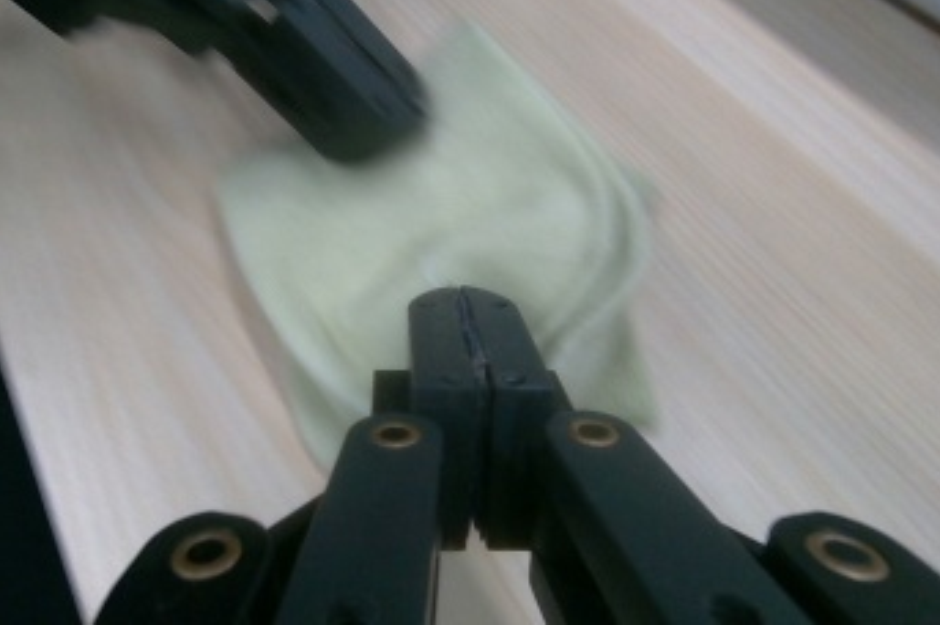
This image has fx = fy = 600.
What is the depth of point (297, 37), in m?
0.12
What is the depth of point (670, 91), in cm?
15.7
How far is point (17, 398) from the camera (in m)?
0.14
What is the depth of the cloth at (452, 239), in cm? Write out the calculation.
Real size ≈ 10.1 cm
Edge pixels: (236, 268), (651, 214)
Size in pixels = √((651 - 236)² + (268 - 214)²) = 418 px
Distance from the camera = focal length · real size / size in pixels = 600 · 10.1 / 418 = 14.5 cm
